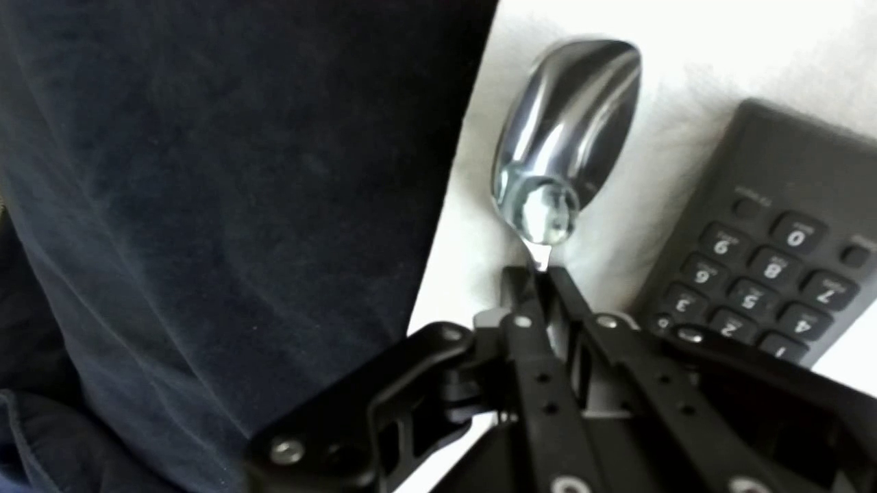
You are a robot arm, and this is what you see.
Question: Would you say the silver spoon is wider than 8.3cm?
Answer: no

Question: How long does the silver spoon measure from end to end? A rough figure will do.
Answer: About 6cm.

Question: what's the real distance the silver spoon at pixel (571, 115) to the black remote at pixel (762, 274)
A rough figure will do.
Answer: About 7cm apart.

